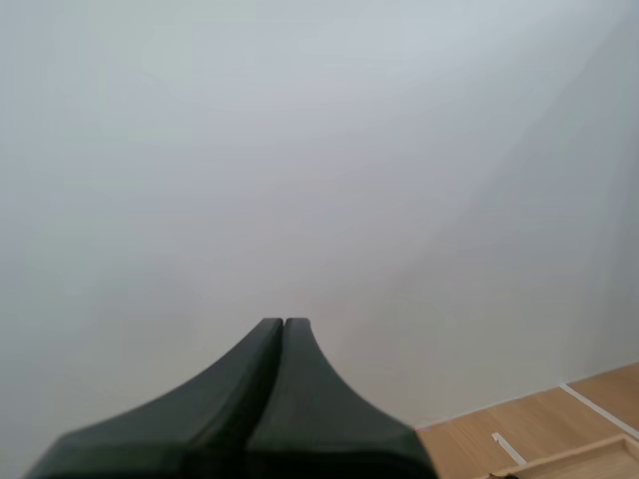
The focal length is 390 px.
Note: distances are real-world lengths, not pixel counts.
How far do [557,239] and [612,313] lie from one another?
0.178 meters

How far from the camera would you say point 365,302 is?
58.5cm

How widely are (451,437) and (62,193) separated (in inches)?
25.56

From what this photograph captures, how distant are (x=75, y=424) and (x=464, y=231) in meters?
0.628

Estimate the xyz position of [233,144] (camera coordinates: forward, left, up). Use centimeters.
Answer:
(51.2, 12.3, 12.5)

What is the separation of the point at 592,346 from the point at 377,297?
403 mm

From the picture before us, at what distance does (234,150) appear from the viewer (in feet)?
1.684

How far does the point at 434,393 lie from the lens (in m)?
0.628

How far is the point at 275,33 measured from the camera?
494 millimetres

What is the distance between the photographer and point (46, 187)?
0.476m

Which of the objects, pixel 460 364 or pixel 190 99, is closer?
pixel 190 99

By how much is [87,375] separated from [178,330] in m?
0.137

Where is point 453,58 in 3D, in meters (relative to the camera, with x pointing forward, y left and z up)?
(0.544, -0.179, 0.255)

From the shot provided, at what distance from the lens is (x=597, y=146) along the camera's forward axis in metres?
0.609

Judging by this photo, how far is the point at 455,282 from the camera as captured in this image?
605 millimetres

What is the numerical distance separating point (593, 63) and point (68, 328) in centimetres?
84.9

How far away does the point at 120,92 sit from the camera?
1.556ft

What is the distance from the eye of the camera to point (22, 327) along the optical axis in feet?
1.650

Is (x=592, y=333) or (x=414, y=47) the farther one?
(x=592, y=333)

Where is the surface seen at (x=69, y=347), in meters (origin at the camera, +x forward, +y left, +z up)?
(0.519, 0.348, -0.148)
